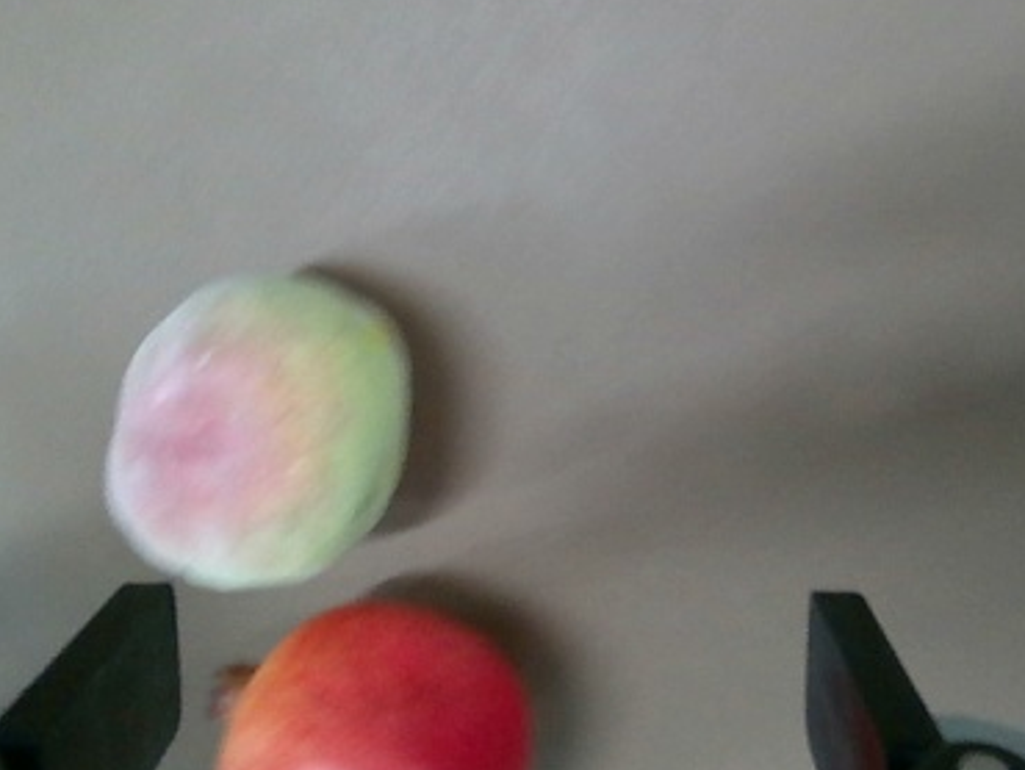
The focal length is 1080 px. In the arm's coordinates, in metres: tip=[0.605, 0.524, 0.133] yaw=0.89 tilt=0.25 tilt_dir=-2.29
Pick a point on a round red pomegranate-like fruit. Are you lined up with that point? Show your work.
Round red pomegranate-like fruit: at (378, 746)
Going straight down, the gripper lands at: (647, 396)
Gap right in the image ≈ -0.051 m
Gap up in the image ≈ -0.067 m
Image right, in the arm's axes = (cos(yaw), sin(yaw)) = (cos(0.89), sin(0.89)) = (0.629, 0.777)
Image up, in the arm's axes = (-sin(yaw), cos(yaw)) = (-0.777, 0.629)
Move = gap right × image right + gap up × image up = -0.051 × (0.629, 0.777) + (-0.067) × (-0.777, 0.629) = (0.020, -0.082) m
Target = tip + move = (0.605, 0.524) + (0.020, -0.082) = (0.625, 0.442) m
Length of the move = √(0.020² + (-0.082)²) = 0.084 m
Lined up (within 0.02 m)? 0.084 ≥ 0.02, so no
